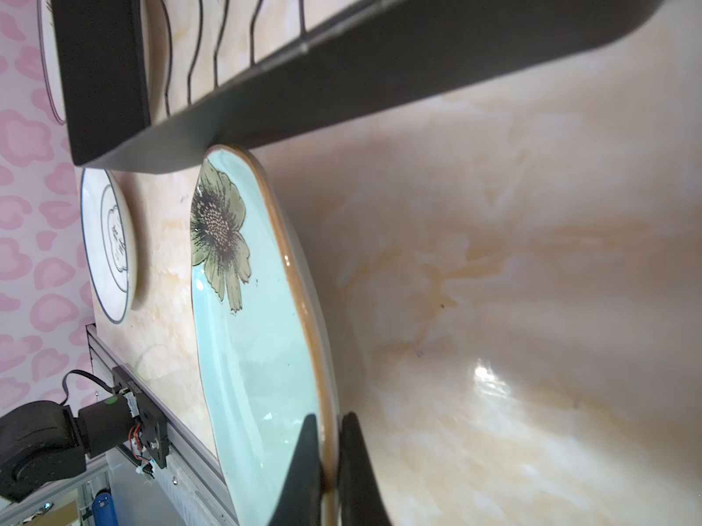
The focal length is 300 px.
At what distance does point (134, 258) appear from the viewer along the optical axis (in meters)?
0.315

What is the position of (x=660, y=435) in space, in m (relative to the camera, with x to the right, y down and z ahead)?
(0.089, 0.047, 0.093)

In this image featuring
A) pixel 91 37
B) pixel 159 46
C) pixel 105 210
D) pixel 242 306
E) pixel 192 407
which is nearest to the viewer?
pixel 242 306

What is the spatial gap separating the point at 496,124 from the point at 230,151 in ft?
0.323

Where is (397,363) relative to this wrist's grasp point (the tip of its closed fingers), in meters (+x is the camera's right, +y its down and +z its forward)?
(0.030, -0.006, 0.048)

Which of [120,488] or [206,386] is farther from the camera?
[120,488]

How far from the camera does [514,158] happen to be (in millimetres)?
103

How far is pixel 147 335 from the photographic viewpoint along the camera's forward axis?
0.358m

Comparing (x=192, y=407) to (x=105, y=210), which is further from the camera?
(x=105, y=210)

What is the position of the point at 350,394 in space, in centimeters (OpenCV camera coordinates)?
(-0.1, 6.9, 16.4)

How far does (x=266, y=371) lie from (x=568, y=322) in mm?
130

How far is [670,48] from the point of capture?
0.079 m

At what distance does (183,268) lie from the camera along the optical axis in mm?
270

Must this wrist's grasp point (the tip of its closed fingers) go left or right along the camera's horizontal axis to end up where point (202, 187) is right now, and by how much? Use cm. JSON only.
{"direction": "left", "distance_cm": 7.0}

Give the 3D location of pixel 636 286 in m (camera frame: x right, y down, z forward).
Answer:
(0.081, 0.006, 0.091)

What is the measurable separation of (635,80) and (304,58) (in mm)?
87

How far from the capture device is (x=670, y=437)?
0.300 ft

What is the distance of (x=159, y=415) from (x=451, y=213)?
0.409m

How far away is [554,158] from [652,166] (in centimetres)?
2.2

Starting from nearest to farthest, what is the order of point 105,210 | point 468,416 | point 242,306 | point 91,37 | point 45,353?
point 468,416 → point 242,306 → point 91,37 → point 105,210 → point 45,353

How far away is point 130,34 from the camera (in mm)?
206

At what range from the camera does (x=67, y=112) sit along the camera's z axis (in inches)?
7.15

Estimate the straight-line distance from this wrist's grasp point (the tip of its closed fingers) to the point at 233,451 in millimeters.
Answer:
128

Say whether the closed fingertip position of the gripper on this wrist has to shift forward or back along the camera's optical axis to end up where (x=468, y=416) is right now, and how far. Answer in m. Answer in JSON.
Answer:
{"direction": "forward", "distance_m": 0.032}

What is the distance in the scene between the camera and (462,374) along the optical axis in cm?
12.4

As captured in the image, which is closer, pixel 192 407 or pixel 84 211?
pixel 192 407

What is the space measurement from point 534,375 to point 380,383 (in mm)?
67
